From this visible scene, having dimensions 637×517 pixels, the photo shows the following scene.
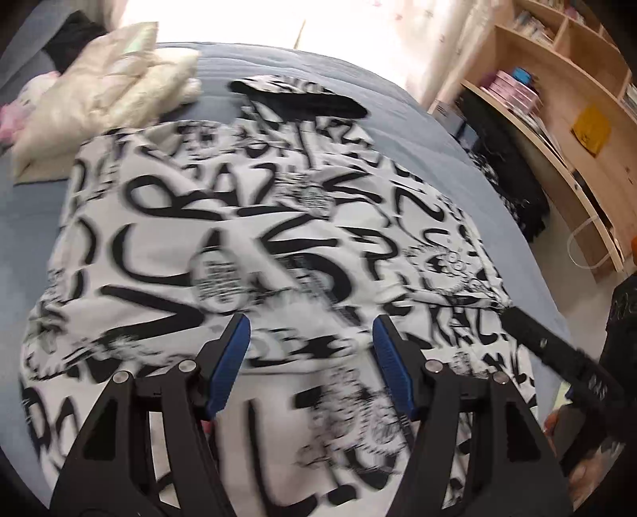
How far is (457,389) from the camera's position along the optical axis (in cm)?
6.4

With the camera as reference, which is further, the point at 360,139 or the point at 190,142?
the point at 360,139

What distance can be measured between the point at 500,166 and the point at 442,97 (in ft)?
2.013

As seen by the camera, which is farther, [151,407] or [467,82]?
[467,82]

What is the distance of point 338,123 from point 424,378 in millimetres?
542

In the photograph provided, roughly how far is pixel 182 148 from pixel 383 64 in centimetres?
141.5

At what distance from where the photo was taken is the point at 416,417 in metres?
0.065

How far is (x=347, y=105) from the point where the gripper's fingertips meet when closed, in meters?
0.568

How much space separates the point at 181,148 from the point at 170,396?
38.1cm

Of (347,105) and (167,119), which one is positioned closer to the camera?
(167,119)

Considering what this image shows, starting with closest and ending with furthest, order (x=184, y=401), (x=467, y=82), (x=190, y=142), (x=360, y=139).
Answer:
(x=184, y=401) → (x=190, y=142) → (x=360, y=139) → (x=467, y=82)

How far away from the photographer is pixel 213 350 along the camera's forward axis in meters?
0.082

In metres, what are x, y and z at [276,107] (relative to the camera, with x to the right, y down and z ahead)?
(-0.084, -0.312, 0.444)

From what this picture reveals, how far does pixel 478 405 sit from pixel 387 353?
0.044m

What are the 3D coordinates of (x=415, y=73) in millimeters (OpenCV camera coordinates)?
(610, -1124, 1113)

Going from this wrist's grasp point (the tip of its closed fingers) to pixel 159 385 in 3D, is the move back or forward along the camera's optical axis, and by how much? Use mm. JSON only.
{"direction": "back", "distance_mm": 71}

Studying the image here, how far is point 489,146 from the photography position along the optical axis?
99.5cm

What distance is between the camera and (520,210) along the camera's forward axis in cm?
93.5

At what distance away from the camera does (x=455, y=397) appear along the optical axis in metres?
0.061

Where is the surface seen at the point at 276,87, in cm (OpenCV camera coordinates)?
(-9.0, -38.1, 45.8)

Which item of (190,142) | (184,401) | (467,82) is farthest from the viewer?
(467,82)

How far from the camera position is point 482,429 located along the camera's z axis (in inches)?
2.01

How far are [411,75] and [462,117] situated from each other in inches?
16.21

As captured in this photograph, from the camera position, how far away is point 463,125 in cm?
113.1

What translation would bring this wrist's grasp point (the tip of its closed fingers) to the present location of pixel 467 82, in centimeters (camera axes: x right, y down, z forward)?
(93.1, -110.2, 88.0)

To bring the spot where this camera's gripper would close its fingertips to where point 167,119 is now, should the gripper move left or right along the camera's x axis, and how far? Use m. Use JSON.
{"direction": "left", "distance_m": 0.277}

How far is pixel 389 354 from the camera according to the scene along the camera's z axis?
90 millimetres
